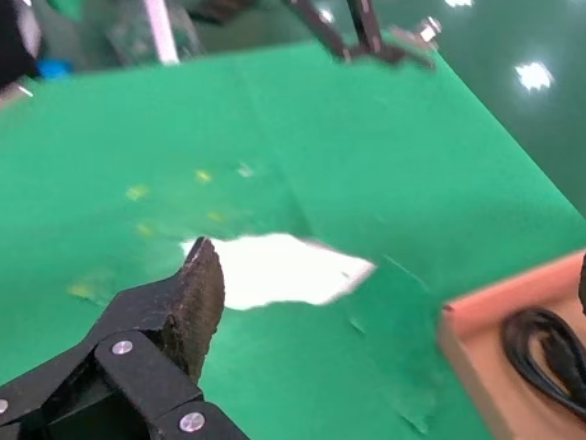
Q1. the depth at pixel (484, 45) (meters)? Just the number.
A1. 2.021

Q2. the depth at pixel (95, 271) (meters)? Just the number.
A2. 0.511

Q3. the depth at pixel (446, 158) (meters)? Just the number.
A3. 0.589

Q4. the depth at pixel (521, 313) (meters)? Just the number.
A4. 0.431

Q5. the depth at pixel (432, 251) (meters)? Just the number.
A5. 0.501

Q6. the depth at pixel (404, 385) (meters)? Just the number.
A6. 0.410

